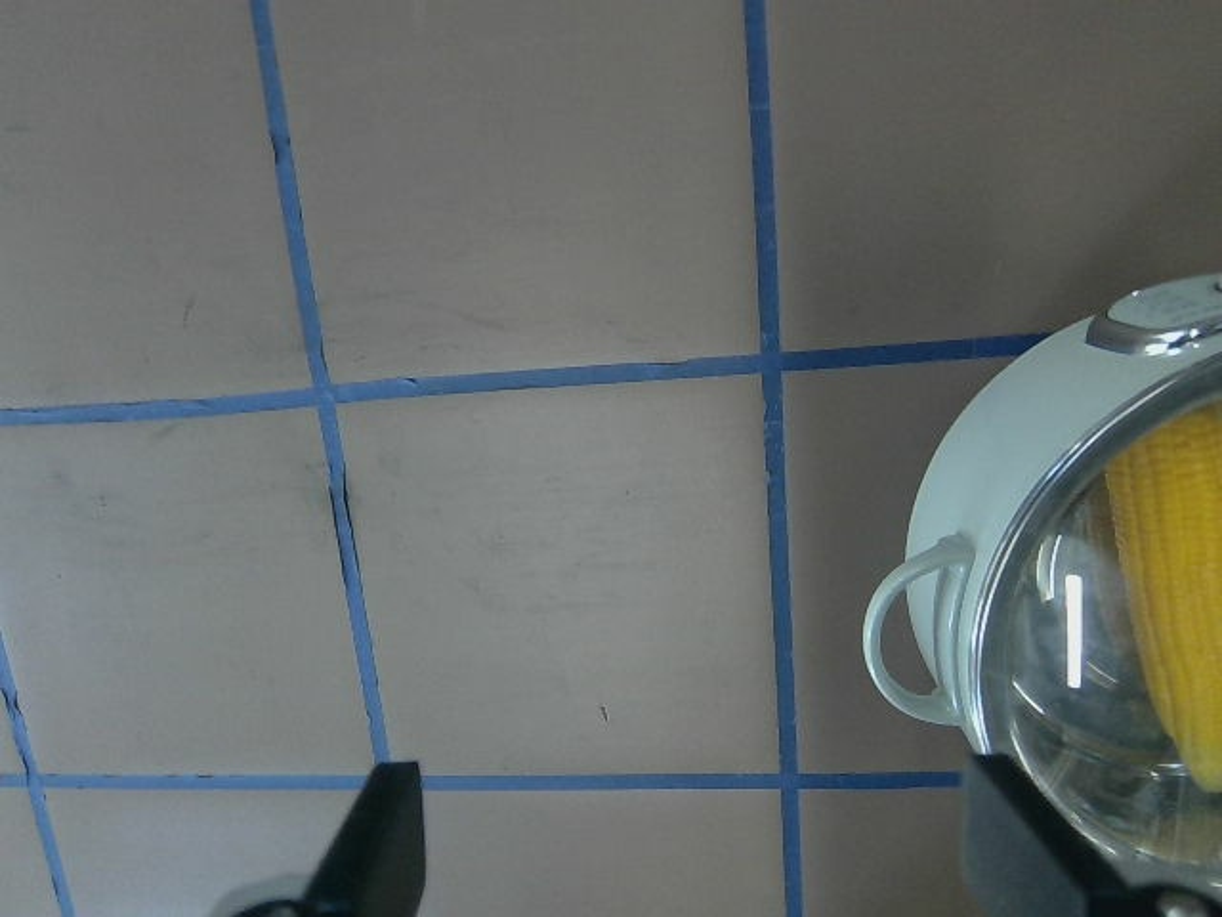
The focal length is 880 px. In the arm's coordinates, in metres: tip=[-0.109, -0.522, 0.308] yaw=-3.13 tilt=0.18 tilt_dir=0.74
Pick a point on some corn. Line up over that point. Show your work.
Corn: pixel (1165, 482)
Going straight down, the gripper lands at: (721, 439)
Gap right in the image ≈ 0.176 m
Gap up in the image ≈ 0.004 m
Image right, in the arm's axes = (cos(yaw), sin(yaw)) = (cos(-3.13), sin(-3.13)) = (-1.000, -0.012)
Image up, in the arm's axes = (-sin(yaw), cos(yaw)) = (0.012, -1.000)
Move = gap right × image right + gap up × image up = 0.176 × (-1.000, -0.012) + 0.004 × (0.012, -1.000) = (-0.176, -0.006) m
New position = tip + move = (-0.109, -0.522) + (-0.176, -0.006) = (-0.285, -0.528) m
Distance to move = √((-0.176)² + (-0.006)²) = 0.176 m
Lined up before moving (within 0.02 m)? 0.176 ≥ 0.02, so no
